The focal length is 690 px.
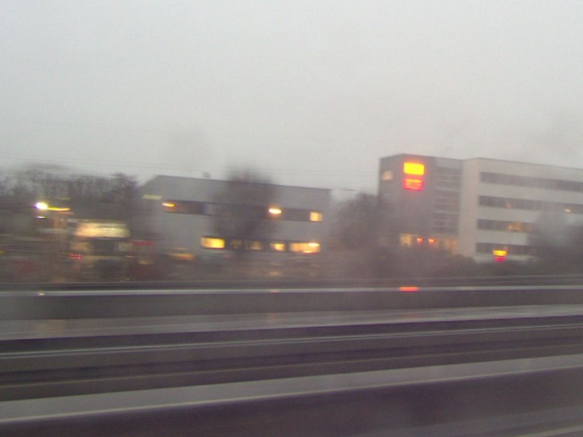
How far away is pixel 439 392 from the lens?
6863mm

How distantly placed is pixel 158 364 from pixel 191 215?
76.2 metres

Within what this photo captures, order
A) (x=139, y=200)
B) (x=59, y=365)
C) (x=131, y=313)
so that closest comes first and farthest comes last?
(x=59, y=365) → (x=131, y=313) → (x=139, y=200)

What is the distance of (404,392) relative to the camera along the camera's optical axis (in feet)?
22.7

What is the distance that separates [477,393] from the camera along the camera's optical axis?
699cm

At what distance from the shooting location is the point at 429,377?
744cm

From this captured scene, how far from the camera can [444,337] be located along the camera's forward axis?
6777mm

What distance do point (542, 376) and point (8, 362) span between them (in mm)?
5503

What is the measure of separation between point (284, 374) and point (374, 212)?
157 feet

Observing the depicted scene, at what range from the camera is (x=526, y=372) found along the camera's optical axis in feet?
24.4

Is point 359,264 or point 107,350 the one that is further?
point 359,264

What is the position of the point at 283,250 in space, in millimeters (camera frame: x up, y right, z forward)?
(-1160, -263, 25726)

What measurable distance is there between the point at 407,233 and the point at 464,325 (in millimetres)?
21514

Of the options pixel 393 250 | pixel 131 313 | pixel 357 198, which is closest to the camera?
pixel 131 313

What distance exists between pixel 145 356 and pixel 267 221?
40699 mm

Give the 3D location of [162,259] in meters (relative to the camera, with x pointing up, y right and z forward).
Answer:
(-1.34, -4.27, 23.38)

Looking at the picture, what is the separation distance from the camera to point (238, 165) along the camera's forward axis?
4564 cm

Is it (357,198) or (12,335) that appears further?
(357,198)

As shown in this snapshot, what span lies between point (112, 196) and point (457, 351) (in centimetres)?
1657

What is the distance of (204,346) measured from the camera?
18.7 ft

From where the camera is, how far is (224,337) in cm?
615

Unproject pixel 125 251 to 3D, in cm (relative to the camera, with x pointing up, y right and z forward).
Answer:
(-101, -516, 2211)

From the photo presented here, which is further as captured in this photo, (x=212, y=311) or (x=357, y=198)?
(x=357, y=198)
